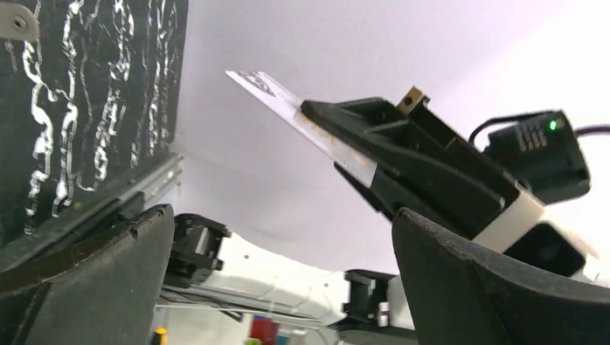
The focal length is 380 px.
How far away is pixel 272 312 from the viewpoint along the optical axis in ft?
1.689

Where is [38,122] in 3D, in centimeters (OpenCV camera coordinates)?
(-22.9, -4.3, 31.0)

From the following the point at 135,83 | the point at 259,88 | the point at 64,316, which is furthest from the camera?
the point at 135,83

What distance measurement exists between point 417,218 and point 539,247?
0.128 meters

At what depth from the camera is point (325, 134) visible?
0.667ft

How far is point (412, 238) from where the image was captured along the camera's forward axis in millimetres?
125

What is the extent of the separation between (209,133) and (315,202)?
0.254 m

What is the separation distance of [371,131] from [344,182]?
1.810ft

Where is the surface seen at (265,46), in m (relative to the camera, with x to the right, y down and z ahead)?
(-0.073, -0.230, 0.684)

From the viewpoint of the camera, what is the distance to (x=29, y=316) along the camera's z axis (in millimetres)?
63

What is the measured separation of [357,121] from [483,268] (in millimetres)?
153

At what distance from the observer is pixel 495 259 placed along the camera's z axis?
0.093 meters

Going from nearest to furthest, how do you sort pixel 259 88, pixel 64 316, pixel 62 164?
pixel 64 316 < pixel 259 88 < pixel 62 164

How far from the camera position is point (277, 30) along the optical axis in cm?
67.5

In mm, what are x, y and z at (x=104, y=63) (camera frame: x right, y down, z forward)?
(-220, -120, 400)

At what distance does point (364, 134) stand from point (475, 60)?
575 mm

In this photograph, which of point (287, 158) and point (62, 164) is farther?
point (287, 158)

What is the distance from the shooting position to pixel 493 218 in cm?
21.3

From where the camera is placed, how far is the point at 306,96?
71.2 centimetres

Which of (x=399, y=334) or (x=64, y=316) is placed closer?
(x=64, y=316)

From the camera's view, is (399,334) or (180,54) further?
(180,54)

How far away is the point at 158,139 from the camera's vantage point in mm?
619

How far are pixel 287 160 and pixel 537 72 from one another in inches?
18.89
